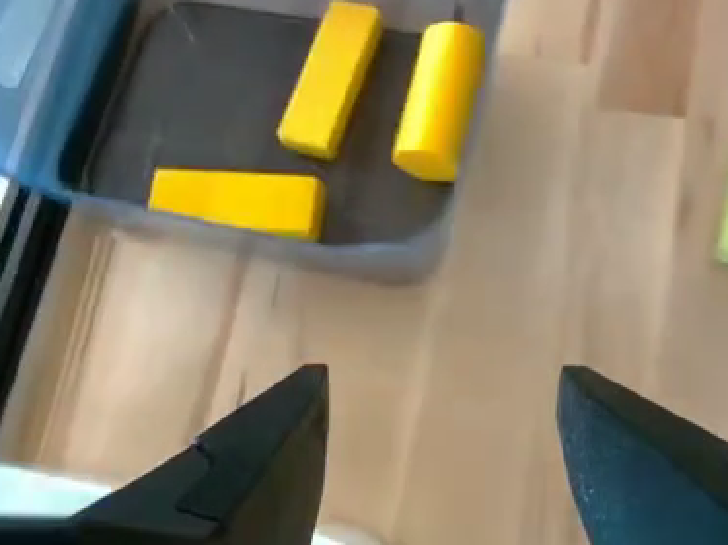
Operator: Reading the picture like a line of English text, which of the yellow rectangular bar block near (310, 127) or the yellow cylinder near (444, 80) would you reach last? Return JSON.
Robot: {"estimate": "the yellow cylinder"}
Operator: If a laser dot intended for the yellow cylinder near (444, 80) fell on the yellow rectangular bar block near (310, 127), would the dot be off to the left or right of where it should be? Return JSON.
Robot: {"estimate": "left"}
